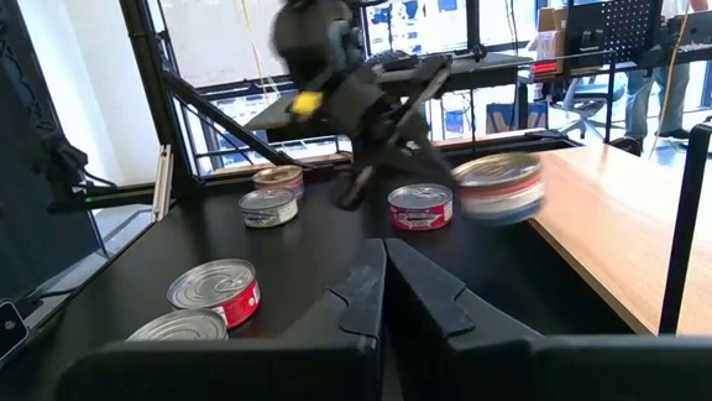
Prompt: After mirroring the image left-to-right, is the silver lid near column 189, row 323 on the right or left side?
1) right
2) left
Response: 1

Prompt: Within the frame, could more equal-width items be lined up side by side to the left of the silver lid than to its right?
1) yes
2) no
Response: 2

